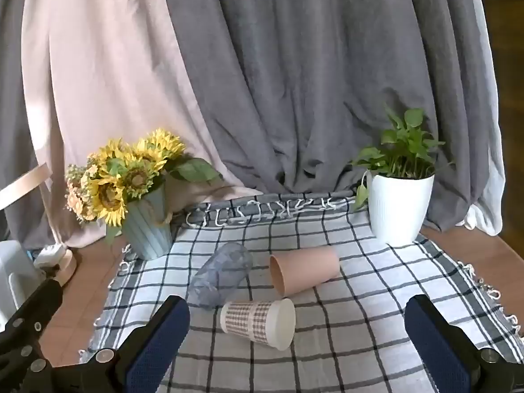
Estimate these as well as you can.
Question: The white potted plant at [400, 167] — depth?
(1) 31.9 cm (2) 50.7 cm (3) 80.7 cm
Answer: (2)

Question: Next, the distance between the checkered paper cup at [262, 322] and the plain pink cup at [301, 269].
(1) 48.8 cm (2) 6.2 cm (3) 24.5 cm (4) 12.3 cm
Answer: (4)

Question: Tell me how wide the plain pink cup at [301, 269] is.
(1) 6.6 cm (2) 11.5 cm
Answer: (1)

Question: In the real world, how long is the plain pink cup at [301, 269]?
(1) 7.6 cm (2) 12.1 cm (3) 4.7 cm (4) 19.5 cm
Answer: (2)

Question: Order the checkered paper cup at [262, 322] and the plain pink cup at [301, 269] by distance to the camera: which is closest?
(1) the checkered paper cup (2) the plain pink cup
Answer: (1)

